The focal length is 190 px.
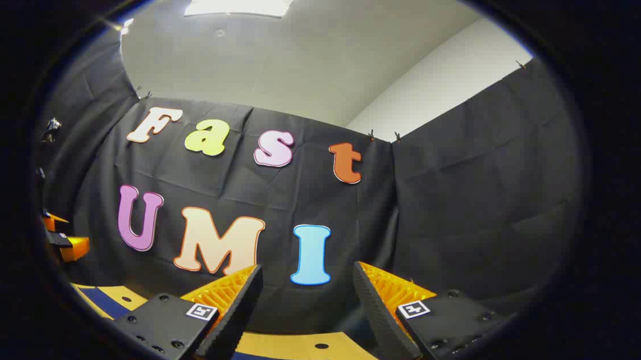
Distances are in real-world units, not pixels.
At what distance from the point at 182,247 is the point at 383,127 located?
72.73 inches

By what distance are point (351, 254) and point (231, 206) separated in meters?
0.557

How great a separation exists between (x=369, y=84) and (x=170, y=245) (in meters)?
2.377

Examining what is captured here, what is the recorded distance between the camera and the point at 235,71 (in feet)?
5.117

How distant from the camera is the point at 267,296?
22.10 inches

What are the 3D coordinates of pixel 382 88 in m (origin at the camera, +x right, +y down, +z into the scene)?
(0.763, -1.240, 1.874)

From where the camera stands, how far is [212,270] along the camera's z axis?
555 mm

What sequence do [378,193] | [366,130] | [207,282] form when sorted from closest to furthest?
[207,282]
[378,193]
[366,130]

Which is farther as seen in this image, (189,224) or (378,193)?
(378,193)

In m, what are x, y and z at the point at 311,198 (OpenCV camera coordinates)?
(-0.040, 0.090, 0.803)

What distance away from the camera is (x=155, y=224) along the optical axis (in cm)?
51.0

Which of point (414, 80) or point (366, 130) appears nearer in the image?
point (414, 80)

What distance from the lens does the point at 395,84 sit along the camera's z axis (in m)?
1.662

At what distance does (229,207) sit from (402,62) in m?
2.122

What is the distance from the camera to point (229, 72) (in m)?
1.546

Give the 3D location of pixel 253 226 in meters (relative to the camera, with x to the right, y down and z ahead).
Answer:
(-0.267, 0.210, 0.683)

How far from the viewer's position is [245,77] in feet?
5.478

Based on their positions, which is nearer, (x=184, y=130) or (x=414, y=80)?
(x=184, y=130)

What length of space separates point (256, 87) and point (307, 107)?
0.749 metres

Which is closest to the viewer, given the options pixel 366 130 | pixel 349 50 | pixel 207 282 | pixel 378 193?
pixel 207 282

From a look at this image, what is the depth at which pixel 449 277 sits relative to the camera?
0.529 meters

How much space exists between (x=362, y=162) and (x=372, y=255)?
554mm

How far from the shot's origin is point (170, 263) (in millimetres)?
498
